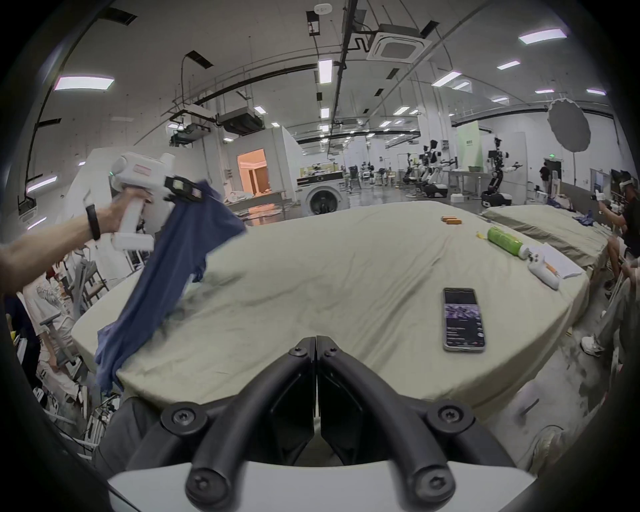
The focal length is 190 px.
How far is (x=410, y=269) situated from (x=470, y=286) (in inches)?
6.00

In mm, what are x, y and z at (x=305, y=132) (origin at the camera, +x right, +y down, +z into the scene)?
(-653, -5491, 7212)

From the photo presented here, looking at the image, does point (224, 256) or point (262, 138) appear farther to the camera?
point (262, 138)

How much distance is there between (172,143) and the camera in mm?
4338

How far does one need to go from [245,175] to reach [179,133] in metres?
3.126

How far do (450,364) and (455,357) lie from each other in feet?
0.050

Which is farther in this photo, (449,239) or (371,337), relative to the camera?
(449,239)

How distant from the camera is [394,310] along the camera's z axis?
12.75 inches

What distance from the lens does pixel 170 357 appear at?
0.270 meters

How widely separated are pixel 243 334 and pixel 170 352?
0.180 meters

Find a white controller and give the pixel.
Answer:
(543, 272)

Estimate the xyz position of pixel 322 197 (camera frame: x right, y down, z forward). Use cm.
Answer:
(3.2, -75.0, 232.1)

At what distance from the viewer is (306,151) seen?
24.490 ft

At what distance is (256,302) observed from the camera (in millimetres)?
423

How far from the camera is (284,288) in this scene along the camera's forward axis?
0.463 metres

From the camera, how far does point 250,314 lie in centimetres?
38.5

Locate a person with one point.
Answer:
[623, 215]

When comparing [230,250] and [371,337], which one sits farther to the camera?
[230,250]

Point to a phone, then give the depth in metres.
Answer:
(463, 319), 0.248 metres

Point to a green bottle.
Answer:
(504,239)

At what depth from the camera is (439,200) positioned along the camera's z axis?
3991mm

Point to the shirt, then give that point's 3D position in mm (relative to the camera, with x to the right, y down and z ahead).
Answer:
[173, 263], at (-364, 17, 380)
